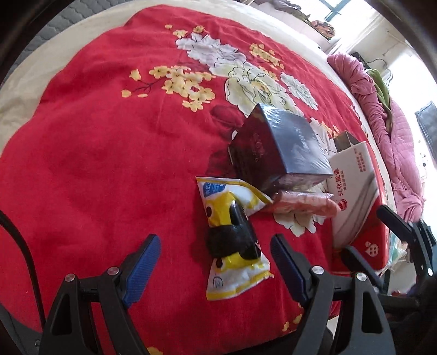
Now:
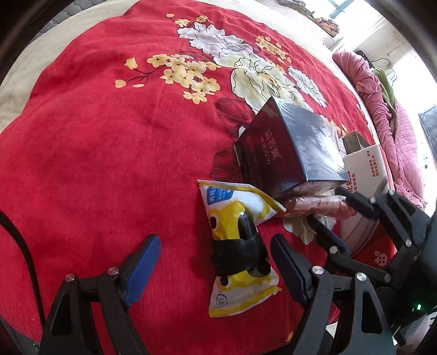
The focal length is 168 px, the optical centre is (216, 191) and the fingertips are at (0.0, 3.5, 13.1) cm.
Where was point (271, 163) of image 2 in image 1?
[259, 161]
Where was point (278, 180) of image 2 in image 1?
[266, 176]
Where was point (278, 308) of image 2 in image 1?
[272, 295]
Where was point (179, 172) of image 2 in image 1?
[180, 170]
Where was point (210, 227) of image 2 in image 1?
[206, 216]
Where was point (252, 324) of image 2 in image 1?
[248, 309]
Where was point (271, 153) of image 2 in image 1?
[258, 152]
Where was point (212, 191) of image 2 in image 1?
[208, 185]
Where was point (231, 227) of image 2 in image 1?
[224, 214]
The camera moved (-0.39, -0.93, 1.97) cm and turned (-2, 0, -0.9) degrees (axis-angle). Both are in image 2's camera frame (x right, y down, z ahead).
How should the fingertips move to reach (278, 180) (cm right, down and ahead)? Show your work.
Match in image 1: (266, 176)
Lens distortion: too large to triangulate
Depth by eye ≈ 11.2 cm
Right of the camera ≈ 4.3 cm
Down from the camera ≈ -0.7 cm
From the fingertips = (right, down, depth) - fingertips = (4.3, -0.7, 11.2) - (0.0, 3.5, 13.1) = (4.3, -4.2, -1.9) cm
Is that point where the fingertips would close? no
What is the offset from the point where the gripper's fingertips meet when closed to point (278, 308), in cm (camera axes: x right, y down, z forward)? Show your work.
Match in image 1: (272, 295)
Lens distortion: too large to triangulate
Depth by eye ≈ 12.4 cm
Right of the camera ≈ 6.0 cm
Down from the camera ≈ 11.3 cm
From the fingertips = (right, down, depth) - fingertips = (6.0, 11.3, 12.4) - (0.0, 3.5, 13.1) = (6.0, 7.8, -0.7) cm
Is that point where the fingertips would close? no
